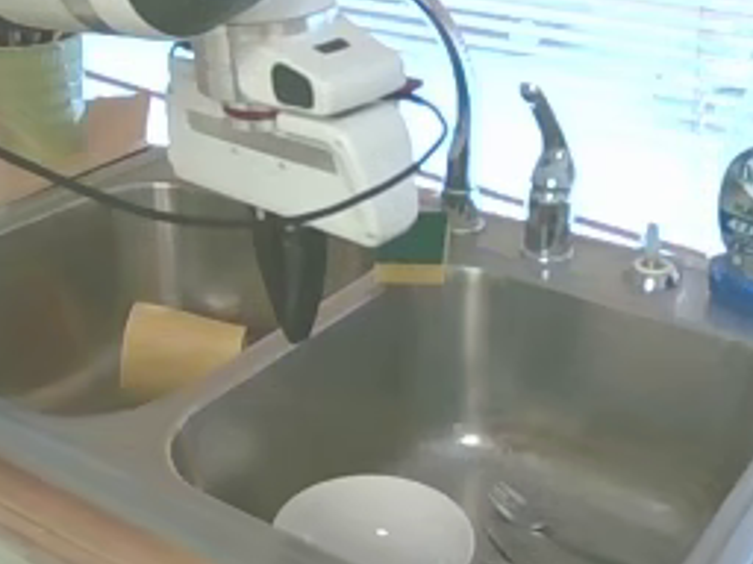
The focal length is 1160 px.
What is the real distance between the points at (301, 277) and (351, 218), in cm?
9.0
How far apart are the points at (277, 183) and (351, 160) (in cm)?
8.1
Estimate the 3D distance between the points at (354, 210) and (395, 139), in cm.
4.6
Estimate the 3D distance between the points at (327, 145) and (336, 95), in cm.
4.3
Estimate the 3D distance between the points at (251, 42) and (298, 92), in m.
0.041
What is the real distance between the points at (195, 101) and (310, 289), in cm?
13.8
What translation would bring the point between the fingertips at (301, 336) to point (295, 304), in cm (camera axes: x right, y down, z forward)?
-0.1, -2.3, -2.8
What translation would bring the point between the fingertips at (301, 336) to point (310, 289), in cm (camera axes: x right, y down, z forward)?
0.8, -3.2, -2.5
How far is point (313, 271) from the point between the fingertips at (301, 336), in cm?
5.4
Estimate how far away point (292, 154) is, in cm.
67.5
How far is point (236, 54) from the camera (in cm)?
63.9
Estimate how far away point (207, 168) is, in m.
0.740
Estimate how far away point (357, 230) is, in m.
0.652
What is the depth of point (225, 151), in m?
0.720
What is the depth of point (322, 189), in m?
0.662
